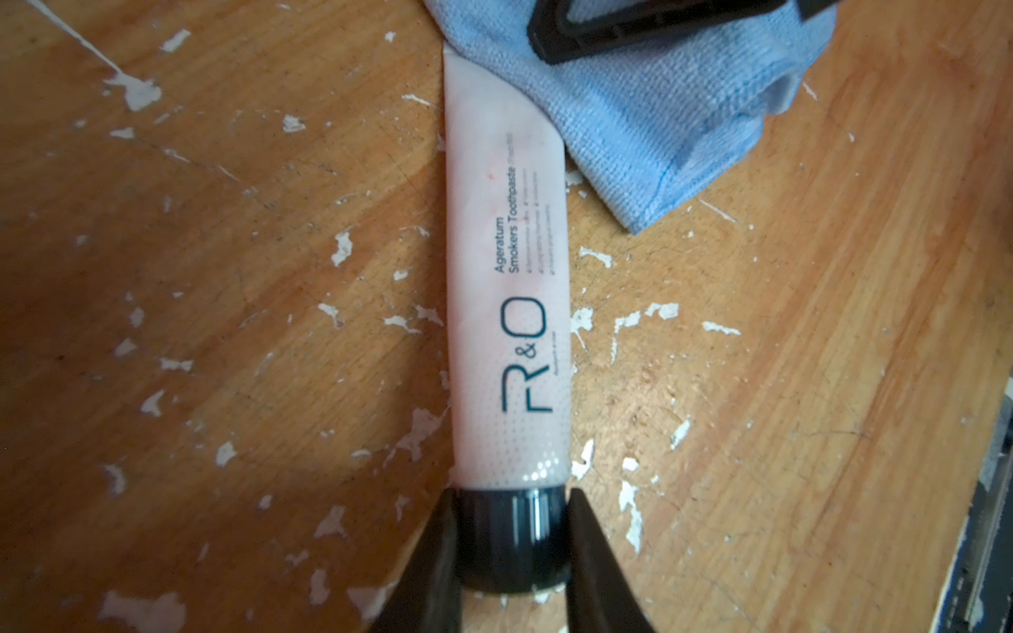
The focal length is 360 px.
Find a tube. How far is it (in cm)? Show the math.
Position in the image: (506, 274)
Edges: (505, 81), (513, 594)
Size in pixels = sqrt((513 - 505)**2 + (594 - 81)**2) = 513 px
Real size ~ 14.5 cm
Distance from the camera = focal length * real size / size in pixels = 360 * 14.5 / 513 = 10.2 cm
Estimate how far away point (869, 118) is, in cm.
20.5
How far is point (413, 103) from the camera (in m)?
0.132
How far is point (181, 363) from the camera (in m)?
0.100
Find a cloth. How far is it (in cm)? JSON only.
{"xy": [657, 120], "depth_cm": 12.8}
